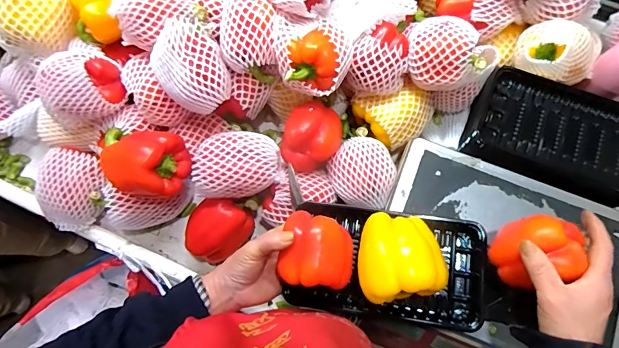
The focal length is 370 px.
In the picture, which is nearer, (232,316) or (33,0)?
(232,316)

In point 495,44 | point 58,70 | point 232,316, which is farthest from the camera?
point 495,44

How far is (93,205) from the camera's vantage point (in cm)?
57.4

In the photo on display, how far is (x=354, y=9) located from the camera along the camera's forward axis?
0.495m

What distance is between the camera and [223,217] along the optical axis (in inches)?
20.97

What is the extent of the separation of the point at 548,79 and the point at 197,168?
519mm

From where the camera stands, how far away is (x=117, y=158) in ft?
1.574

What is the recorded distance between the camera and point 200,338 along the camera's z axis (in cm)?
30.8

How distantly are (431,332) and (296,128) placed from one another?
330 millimetres

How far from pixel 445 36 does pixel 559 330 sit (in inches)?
14.03

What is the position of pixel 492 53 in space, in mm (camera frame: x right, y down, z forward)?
(279, -183, 553)

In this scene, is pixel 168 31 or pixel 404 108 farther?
pixel 404 108

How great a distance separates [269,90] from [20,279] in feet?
4.721

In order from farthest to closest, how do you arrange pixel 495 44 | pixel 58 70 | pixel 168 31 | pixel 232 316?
1. pixel 495 44
2. pixel 58 70
3. pixel 168 31
4. pixel 232 316

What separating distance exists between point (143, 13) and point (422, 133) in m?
0.438

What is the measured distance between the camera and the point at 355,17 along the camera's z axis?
49.7 cm

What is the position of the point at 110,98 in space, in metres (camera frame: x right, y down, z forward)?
(-0.276, -0.106, 0.536)

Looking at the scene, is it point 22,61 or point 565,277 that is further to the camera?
point 22,61

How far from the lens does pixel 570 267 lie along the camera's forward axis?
360 mm

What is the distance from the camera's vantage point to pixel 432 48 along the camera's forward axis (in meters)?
0.480

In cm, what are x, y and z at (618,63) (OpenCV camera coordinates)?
(45.0, -16.0, 52.0)

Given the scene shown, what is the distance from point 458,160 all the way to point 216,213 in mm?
346

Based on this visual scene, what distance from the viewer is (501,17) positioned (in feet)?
1.752
